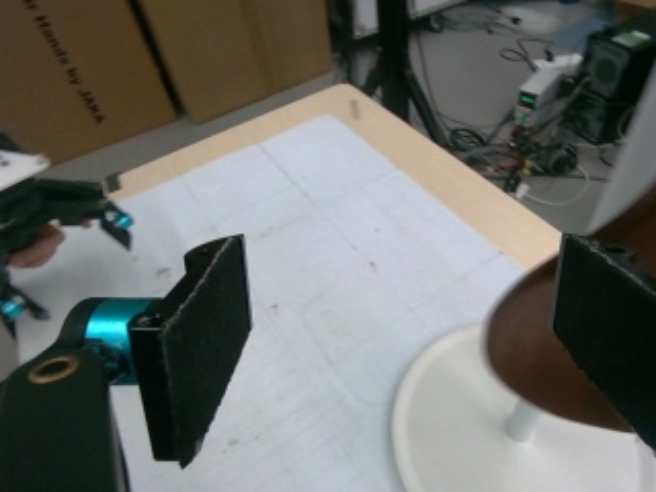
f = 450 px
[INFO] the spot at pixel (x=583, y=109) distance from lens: 1.501 metres
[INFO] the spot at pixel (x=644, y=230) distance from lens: 0.146 metres
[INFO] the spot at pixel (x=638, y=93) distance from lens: 1.381 metres
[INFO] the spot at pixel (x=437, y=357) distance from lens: 0.400 metres
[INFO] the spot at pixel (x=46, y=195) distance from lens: 0.422 metres
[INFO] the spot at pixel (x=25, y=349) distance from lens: 0.499 metres
